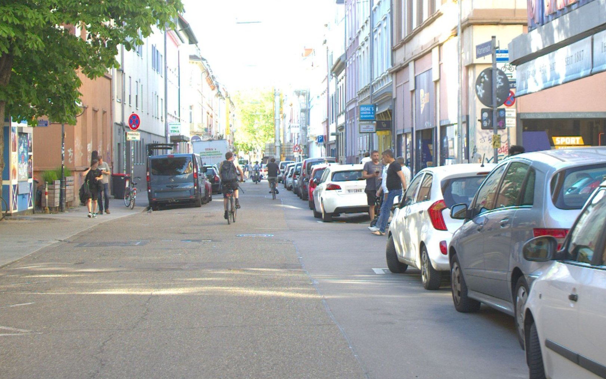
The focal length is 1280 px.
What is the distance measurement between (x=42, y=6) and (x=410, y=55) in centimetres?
2422

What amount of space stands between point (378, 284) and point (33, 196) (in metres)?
21.5

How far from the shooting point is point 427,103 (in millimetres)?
44224

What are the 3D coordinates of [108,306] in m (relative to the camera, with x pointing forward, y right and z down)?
(13.72, -2.08, 1.24)

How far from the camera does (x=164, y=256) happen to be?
20619 millimetres

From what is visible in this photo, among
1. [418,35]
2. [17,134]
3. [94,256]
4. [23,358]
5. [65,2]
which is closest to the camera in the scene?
[23,358]

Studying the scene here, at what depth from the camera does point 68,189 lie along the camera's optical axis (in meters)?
40.0

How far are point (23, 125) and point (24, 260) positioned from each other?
48.0 feet

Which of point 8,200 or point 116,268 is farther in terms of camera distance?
point 8,200

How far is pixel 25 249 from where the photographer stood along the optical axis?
900 inches

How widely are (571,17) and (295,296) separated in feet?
18.3

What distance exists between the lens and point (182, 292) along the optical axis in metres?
14.9

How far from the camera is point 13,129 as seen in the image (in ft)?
105

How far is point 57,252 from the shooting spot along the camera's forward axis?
22.4 metres

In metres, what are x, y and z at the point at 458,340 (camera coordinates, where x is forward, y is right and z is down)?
(11.13, 1.34, 1.30)

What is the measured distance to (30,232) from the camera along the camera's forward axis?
90.2 feet

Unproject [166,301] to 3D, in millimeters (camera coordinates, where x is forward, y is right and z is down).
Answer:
(14007, -1500, 1213)

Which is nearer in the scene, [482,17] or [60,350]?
[60,350]

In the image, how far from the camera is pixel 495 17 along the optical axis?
32.5 meters

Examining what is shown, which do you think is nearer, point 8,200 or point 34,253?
point 34,253

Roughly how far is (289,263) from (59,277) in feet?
12.2

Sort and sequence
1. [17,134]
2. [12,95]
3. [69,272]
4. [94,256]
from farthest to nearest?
1. [17,134]
2. [12,95]
3. [94,256]
4. [69,272]

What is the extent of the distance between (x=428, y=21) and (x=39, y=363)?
117 ft
